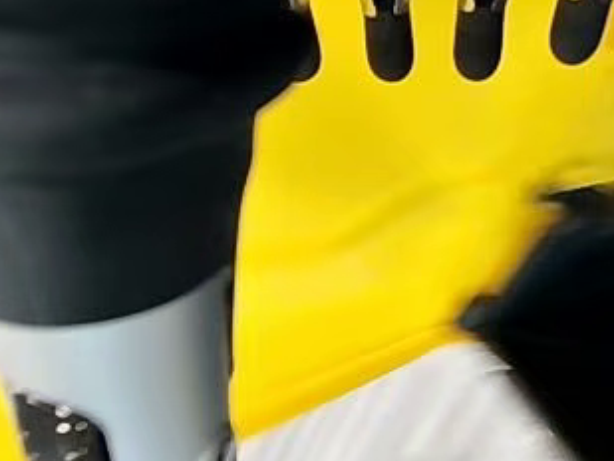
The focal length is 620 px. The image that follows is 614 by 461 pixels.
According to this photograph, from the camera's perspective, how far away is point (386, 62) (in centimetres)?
18.6

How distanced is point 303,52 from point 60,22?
2.9 cm

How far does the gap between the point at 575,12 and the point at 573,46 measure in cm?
1.7

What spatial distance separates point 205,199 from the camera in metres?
0.067

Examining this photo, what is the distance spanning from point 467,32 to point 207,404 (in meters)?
0.126

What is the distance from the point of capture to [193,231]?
67 millimetres

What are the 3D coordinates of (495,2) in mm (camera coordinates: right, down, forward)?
(48, -58, 151)

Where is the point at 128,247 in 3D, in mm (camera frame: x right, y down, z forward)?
(-17, 2, 64)

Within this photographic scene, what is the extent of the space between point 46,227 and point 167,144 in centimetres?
1.3

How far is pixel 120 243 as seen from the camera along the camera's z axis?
0.207 feet

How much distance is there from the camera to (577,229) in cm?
39.5

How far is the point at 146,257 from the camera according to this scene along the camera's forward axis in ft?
0.215

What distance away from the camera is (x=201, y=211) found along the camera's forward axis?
0.067 metres

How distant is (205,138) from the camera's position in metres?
0.062

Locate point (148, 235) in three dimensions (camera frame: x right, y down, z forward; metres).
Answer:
(-0.016, 0.000, 0.064)

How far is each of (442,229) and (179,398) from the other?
30.1 cm

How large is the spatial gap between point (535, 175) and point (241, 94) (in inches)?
13.09

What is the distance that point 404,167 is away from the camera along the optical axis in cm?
32.5
